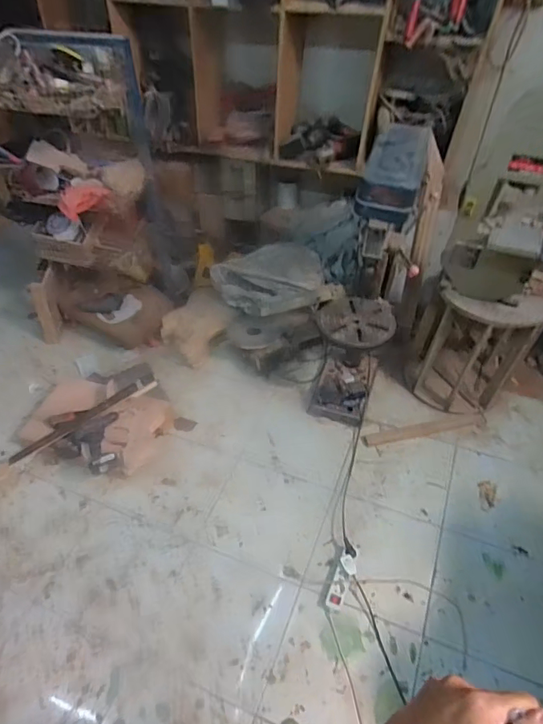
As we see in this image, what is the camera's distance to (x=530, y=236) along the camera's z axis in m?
1.502

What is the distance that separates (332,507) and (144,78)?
211.1 centimetres

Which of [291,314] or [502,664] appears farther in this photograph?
[291,314]

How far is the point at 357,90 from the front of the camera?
213.8 cm

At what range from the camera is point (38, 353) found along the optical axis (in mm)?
2134

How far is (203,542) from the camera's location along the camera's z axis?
149.0cm

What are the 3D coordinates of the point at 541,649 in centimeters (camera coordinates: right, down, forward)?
(79.4, 85.8, 126.2)

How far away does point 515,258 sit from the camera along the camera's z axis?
156.9 cm

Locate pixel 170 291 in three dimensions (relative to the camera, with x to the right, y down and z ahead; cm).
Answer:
(-51.9, -32.7, 230.0)

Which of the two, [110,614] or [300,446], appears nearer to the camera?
[110,614]

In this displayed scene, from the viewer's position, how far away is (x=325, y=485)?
1658 mm

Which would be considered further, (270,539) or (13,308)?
(13,308)

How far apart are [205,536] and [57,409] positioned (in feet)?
2.884

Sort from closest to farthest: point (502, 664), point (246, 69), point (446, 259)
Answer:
point (502, 664)
point (446, 259)
point (246, 69)

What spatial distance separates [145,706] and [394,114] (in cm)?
231.1

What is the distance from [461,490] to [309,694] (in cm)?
91.0

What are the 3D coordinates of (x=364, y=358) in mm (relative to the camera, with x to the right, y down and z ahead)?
(391, 7, 1986)

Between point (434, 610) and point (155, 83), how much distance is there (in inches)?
97.98

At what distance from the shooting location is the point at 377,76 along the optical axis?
6.284 feet

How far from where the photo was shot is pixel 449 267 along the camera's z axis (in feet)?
5.541

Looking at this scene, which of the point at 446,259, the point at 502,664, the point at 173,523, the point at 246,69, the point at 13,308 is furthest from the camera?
the point at 13,308

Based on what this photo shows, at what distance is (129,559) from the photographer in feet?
4.721

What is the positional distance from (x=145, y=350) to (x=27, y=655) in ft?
4.471
